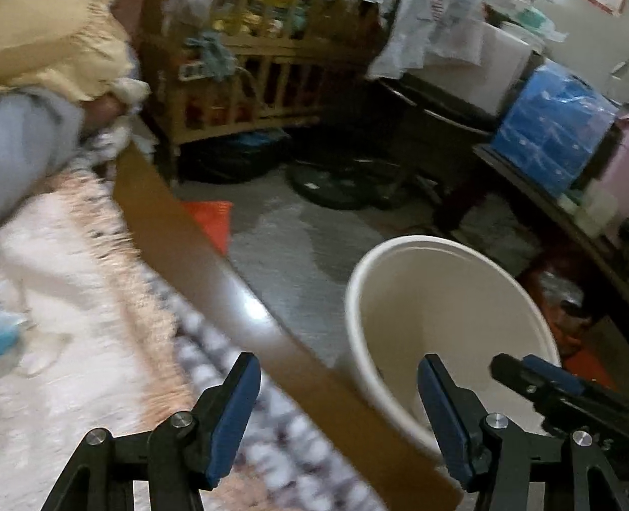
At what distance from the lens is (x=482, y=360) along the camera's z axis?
1.239 feet

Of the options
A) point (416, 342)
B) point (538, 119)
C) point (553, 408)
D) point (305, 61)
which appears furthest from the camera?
point (305, 61)

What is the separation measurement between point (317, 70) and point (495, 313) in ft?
3.343

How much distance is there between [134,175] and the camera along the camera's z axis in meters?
0.326

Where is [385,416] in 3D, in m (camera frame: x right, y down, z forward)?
(0.051, 0.116, 0.199)

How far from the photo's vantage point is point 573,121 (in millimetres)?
577

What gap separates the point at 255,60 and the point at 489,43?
2.582 feet

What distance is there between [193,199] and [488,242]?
39.05 inches

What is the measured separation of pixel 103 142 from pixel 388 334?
1.618ft

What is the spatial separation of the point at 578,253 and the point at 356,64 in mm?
1074

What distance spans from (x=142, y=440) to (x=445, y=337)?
1.475ft

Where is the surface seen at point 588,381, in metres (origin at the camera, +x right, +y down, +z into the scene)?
(0.205, 0.090, 0.150)

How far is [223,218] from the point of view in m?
0.806

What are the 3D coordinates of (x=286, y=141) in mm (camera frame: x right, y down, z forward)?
(-109, -435, 1133)

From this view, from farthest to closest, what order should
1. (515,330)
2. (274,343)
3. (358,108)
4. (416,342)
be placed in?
(358,108) > (416,342) > (515,330) > (274,343)

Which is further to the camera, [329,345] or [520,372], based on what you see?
[329,345]

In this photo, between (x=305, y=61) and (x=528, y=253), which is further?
(x=305, y=61)

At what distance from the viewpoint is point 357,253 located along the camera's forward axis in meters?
1.002

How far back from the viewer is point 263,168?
1138mm

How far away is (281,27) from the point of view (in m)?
0.779

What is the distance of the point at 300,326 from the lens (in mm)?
774

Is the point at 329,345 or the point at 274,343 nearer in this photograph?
the point at 274,343

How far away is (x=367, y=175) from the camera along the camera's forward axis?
1293 mm
